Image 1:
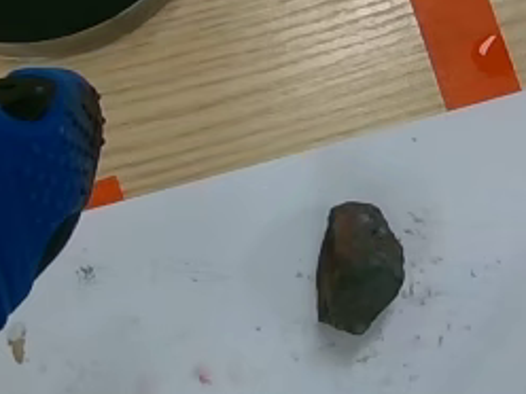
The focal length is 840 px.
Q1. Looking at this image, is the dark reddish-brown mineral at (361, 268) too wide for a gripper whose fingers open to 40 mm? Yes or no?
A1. no

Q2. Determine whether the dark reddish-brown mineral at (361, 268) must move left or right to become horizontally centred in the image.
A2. left

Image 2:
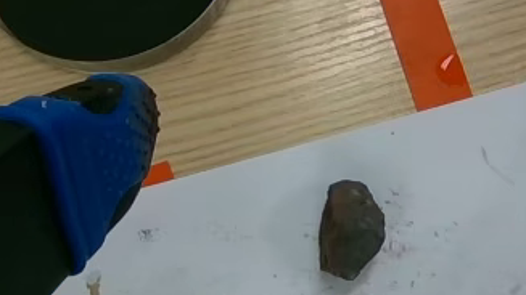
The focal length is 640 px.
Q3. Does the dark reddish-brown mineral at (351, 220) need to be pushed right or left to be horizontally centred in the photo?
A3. left

